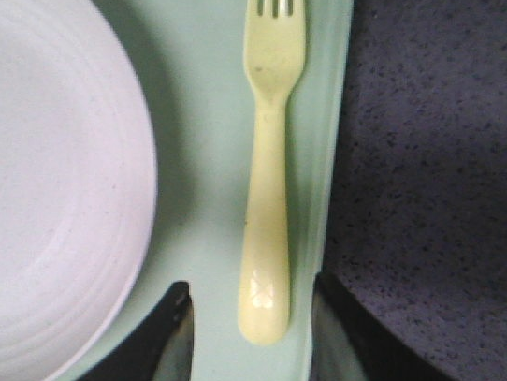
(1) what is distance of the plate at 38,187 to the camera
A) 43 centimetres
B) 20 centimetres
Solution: B
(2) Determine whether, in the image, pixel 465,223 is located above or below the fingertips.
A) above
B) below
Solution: A
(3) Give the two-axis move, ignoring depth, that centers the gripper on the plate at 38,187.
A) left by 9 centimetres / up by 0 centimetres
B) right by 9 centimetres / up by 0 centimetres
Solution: A
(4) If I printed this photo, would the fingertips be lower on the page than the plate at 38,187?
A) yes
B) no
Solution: A
